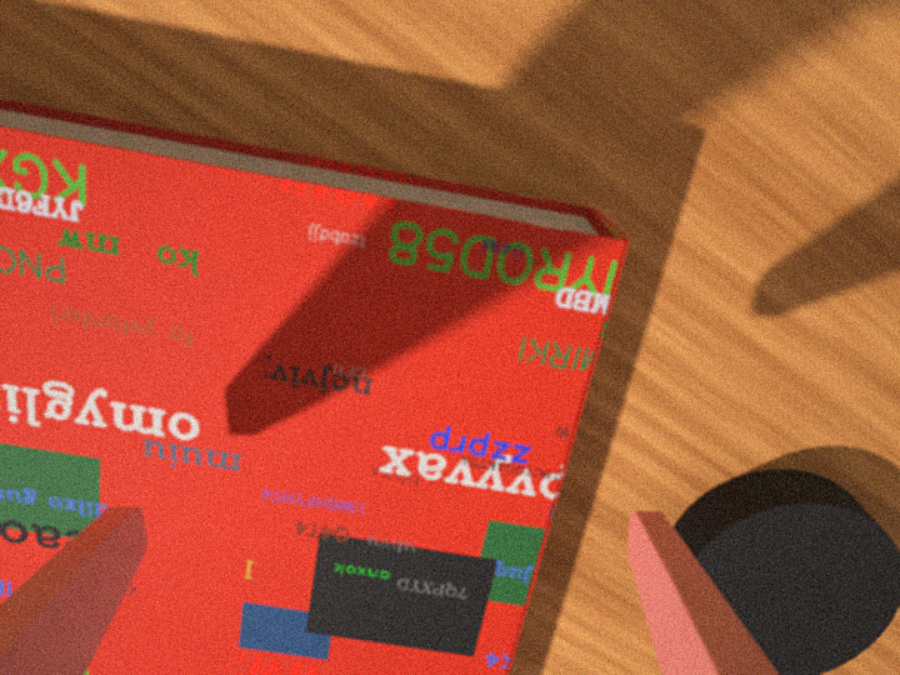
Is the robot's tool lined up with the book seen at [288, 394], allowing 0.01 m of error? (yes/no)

No.

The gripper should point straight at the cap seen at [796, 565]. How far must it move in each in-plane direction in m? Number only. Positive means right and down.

[0.09, 0.03]

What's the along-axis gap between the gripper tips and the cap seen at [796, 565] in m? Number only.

0.03

